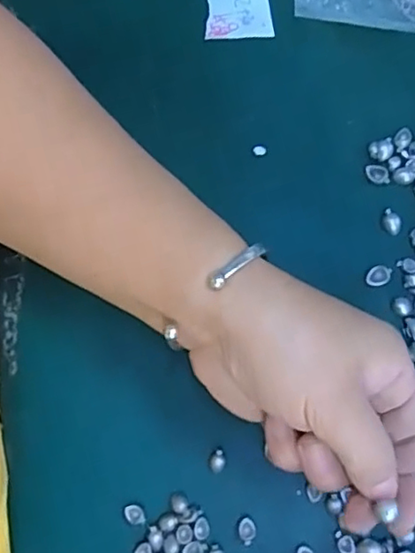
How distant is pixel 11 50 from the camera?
9.73 inches

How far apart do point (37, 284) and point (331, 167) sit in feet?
0.56

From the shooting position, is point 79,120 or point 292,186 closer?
point 79,120

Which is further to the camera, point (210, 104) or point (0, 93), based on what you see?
point (210, 104)

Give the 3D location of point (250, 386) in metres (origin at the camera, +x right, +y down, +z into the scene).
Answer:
(0.017, 0.042, 0.232)

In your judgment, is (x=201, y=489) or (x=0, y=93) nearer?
(x=0, y=93)

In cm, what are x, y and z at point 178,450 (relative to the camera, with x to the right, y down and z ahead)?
(-1.3, 8.4, 30.0)

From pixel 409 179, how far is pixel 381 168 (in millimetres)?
17

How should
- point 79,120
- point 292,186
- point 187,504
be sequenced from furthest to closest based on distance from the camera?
point 292,186 > point 187,504 > point 79,120

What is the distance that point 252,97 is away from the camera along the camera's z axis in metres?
0.34

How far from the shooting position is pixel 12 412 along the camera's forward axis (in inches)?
12.21

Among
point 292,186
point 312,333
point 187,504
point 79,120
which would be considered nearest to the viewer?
point 312,333

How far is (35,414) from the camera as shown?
1.014 ft

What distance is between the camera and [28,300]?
32.3cm

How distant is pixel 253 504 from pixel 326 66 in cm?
24.3

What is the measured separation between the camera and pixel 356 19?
1.061 ft

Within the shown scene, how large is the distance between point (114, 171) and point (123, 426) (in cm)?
13.2

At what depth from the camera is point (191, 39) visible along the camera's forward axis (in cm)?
34.6

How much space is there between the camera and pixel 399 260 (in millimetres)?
310

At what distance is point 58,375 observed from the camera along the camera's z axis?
312 millimetres

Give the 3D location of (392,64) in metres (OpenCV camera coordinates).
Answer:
(0.109, -0.125, 0.333)

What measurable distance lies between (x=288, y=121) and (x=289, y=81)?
2.6 centimetres

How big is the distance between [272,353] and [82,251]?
0.288ft
